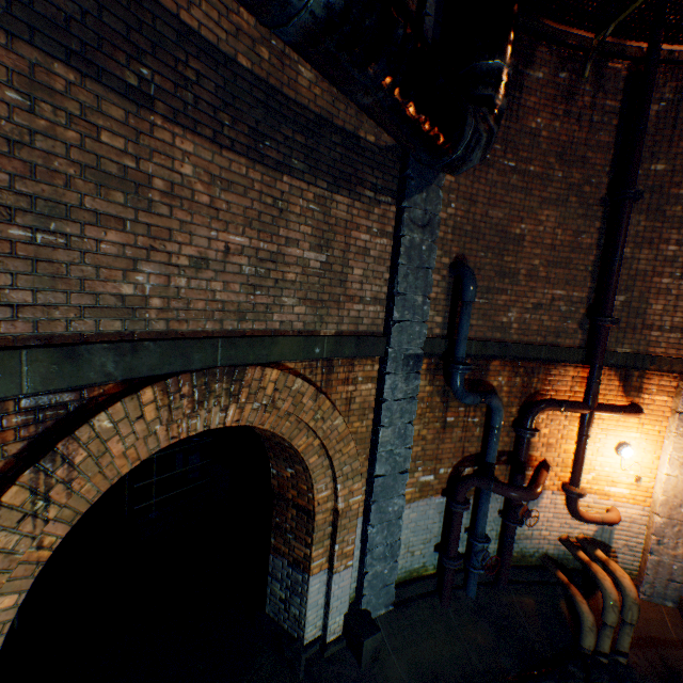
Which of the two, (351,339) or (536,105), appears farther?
(536,105)

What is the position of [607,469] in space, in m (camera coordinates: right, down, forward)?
(4.93, 2.36, 6.32)

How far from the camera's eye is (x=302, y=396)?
4.04 meters

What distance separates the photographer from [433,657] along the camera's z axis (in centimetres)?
517

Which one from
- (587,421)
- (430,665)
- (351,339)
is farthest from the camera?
(587,421)

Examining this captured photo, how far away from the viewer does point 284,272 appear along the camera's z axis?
3.77 meters

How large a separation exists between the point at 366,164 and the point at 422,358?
9.03 ft

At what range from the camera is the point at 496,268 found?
5.64m

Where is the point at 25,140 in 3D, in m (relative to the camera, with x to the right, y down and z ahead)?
(-1.81, -1.15, 1.96)

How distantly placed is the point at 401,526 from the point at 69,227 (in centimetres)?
559

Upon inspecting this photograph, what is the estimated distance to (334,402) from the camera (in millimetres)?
4582

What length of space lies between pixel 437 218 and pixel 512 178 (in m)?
1.76

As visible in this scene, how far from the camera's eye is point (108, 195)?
2363mm

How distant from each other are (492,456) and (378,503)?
84.5 inches

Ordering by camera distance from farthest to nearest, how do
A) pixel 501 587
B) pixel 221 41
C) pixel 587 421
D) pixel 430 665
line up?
1. pixel 501 587
2. pixel 587 421
3. pixel 430 665
4. pixel 221 41

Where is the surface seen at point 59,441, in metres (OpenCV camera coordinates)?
(-1.81, 0.64, 2.19)

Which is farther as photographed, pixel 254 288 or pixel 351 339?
pixel 351 339

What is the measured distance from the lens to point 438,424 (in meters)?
5.70

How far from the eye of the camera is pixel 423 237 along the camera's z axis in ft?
15.7

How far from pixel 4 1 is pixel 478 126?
11.6 feet

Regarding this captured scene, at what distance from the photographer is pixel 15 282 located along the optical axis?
2.00 m

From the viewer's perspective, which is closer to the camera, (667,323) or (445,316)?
(445,316)

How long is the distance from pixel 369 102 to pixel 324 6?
74 cm
